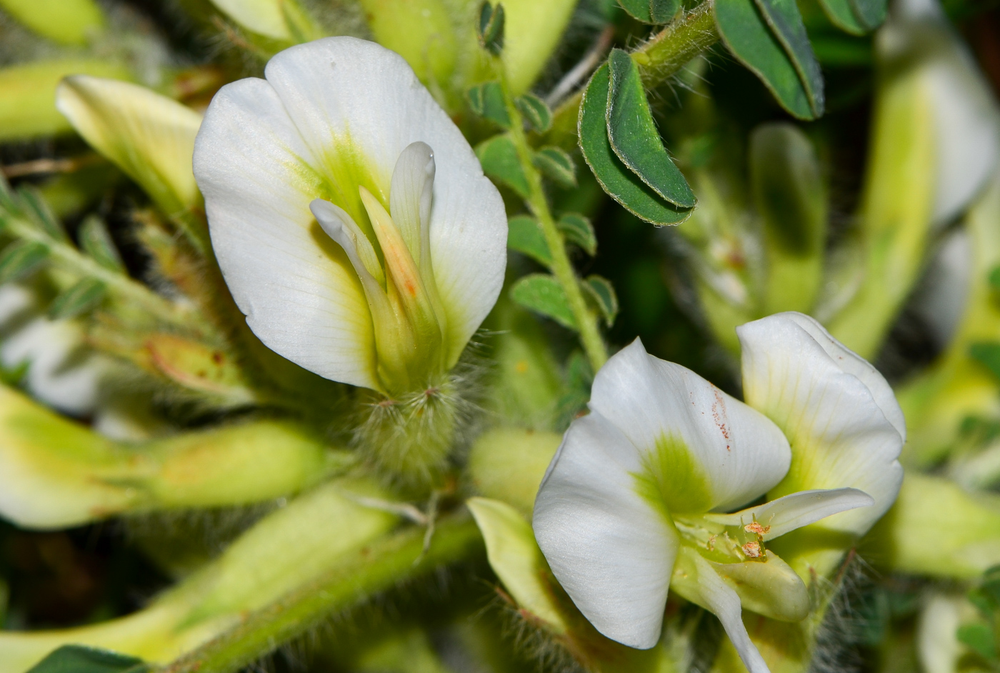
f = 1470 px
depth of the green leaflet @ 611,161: 2.8 in.
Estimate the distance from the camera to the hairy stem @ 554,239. 3.1 in.
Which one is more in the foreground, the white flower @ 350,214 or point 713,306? The white flower @ 350,214.
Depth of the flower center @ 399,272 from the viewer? 2.6 in.
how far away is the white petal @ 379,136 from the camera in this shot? 2.7 in.
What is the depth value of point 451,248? 2.7 in.
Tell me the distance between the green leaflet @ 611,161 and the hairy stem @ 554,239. 0.3 in.
